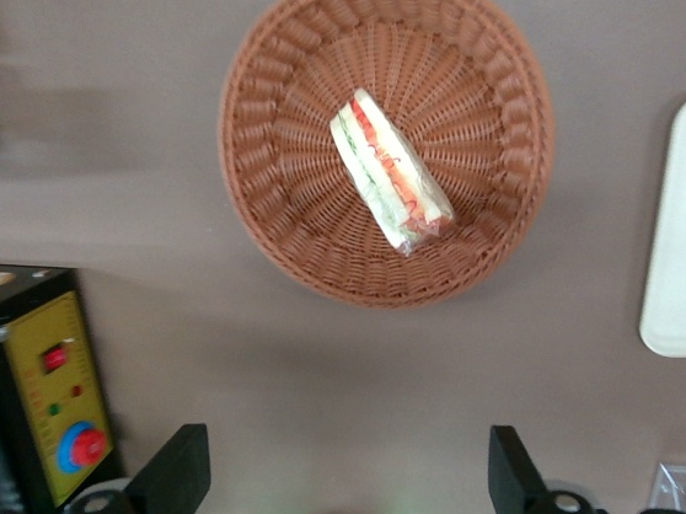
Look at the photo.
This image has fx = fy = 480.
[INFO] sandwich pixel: [392, 173]
